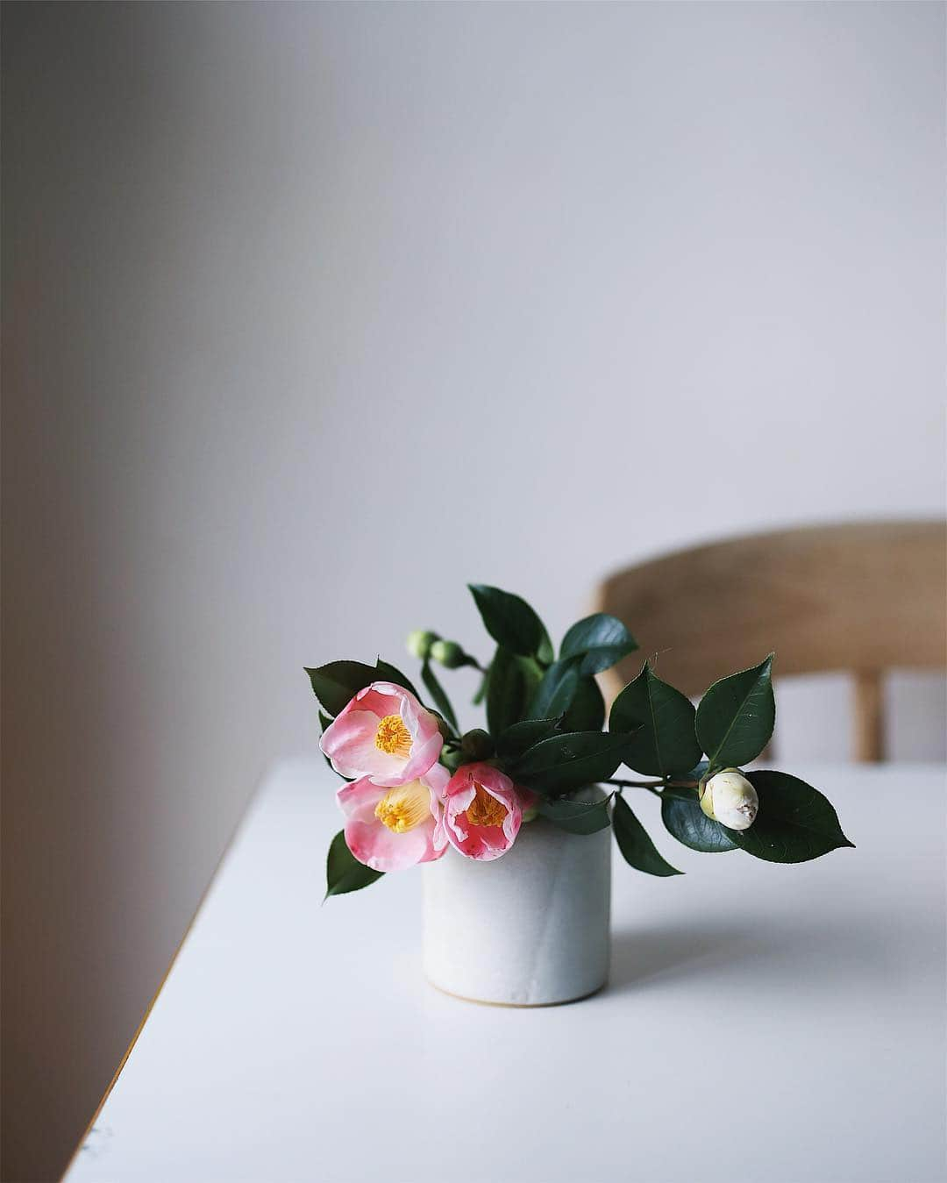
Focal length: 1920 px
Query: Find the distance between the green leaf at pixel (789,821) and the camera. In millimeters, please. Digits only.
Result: 938
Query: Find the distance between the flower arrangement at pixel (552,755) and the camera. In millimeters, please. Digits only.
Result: 961
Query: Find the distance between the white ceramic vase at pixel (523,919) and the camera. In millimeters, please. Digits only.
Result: 990
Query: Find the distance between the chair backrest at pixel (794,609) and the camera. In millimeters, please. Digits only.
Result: 1759
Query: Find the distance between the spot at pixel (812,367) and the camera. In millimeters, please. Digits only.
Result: 1961
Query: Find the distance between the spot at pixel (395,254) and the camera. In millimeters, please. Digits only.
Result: 1895
